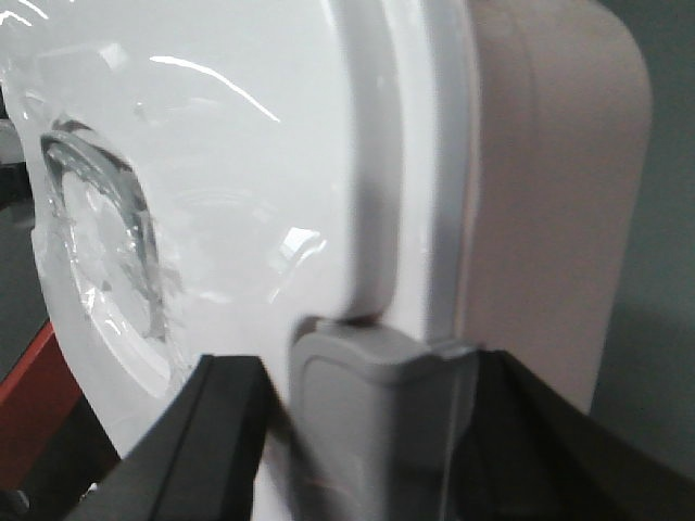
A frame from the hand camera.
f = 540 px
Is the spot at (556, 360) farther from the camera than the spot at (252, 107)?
yes
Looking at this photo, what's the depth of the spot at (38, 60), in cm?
17.9cm
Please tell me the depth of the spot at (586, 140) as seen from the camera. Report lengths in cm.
10.1cm
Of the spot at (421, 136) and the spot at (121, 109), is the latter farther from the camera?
yes
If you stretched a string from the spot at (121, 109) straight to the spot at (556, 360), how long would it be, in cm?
12.4cm
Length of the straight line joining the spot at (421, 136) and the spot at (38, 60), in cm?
15.5cm
